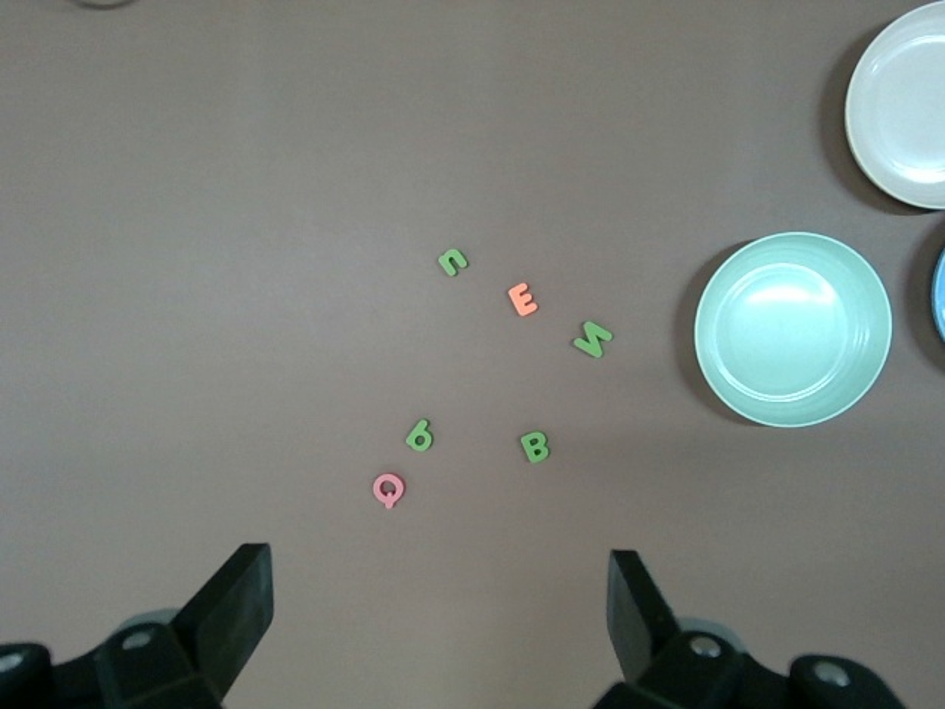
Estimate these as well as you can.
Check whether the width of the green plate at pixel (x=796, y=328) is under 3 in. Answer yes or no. no
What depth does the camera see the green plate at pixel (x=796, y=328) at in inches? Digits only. 23.6
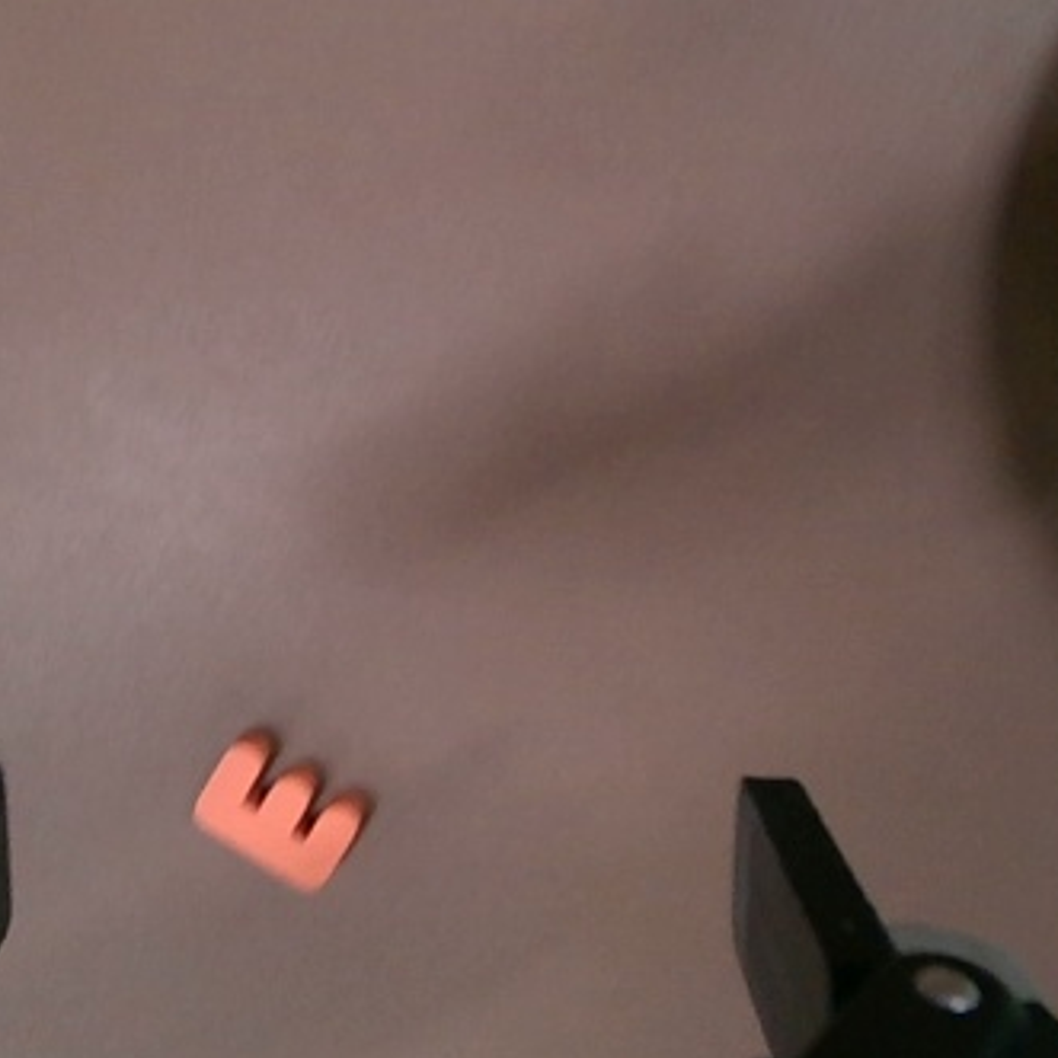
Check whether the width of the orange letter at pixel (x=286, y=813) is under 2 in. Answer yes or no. yes
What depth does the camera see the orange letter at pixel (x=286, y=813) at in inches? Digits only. 10.0
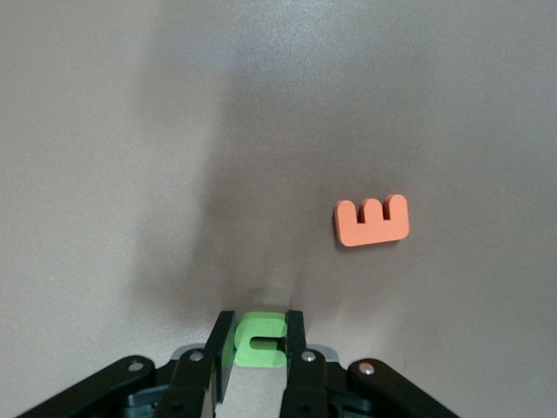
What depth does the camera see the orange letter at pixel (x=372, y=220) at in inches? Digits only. 5.9
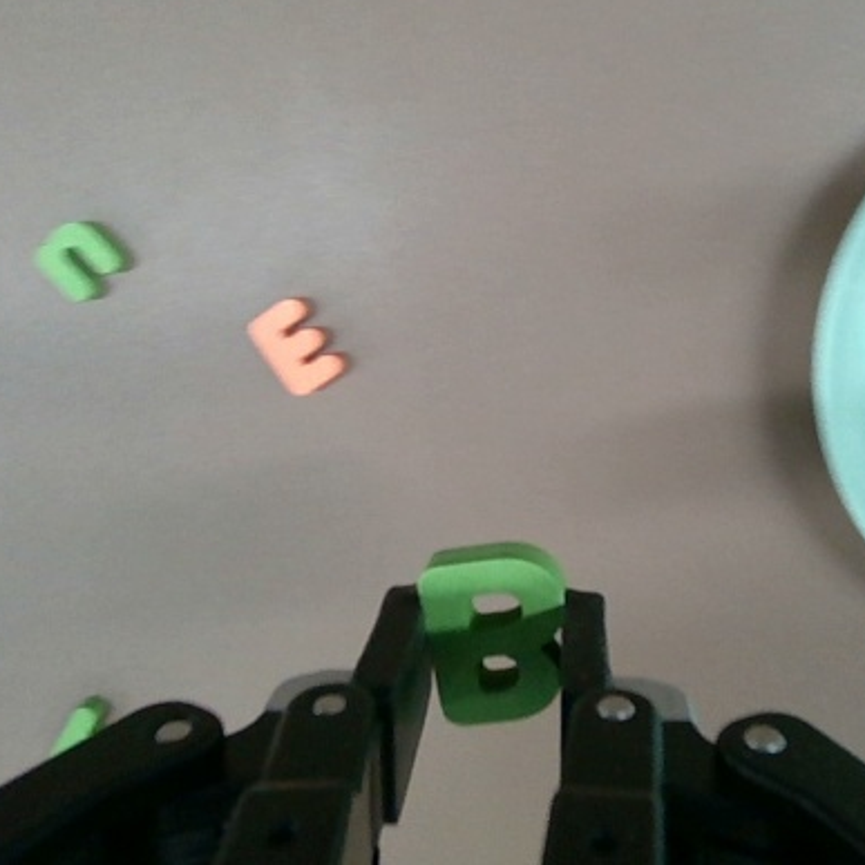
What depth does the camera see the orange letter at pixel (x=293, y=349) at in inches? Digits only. 11.9
